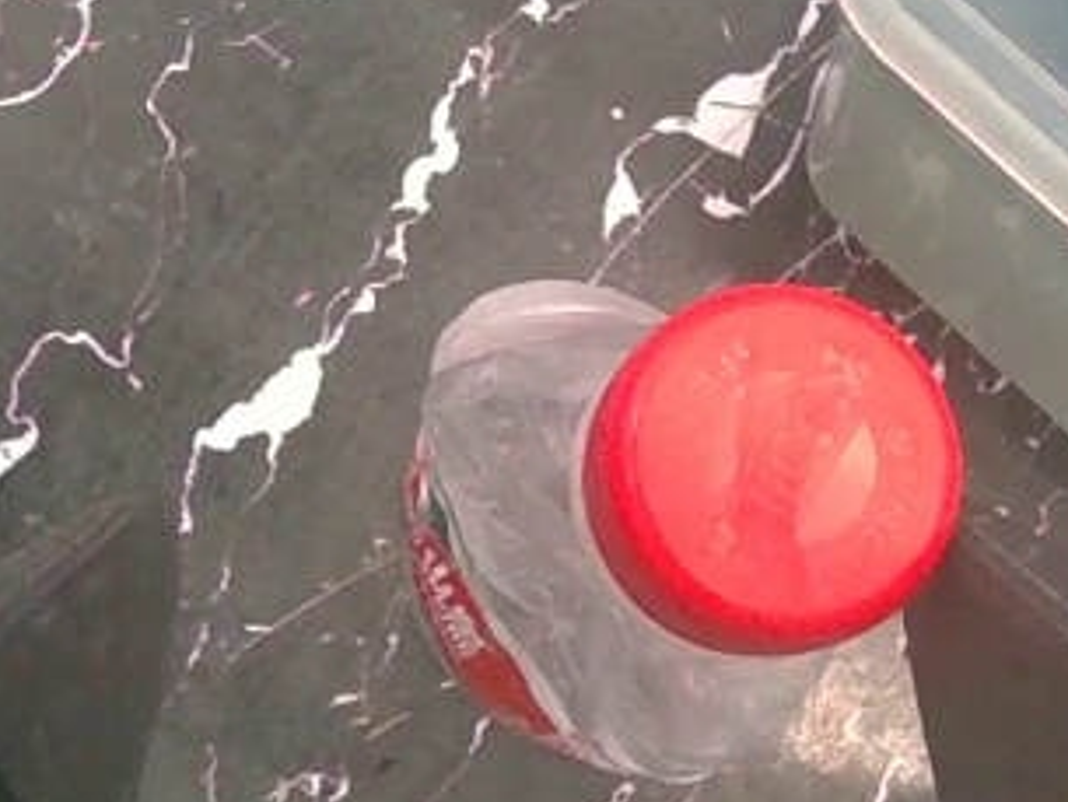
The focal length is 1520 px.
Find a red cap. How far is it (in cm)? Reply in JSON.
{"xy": [775, 464], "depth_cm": 12.1}
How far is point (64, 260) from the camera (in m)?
0.30
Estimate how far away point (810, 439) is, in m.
0.12
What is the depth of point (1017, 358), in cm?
27.7
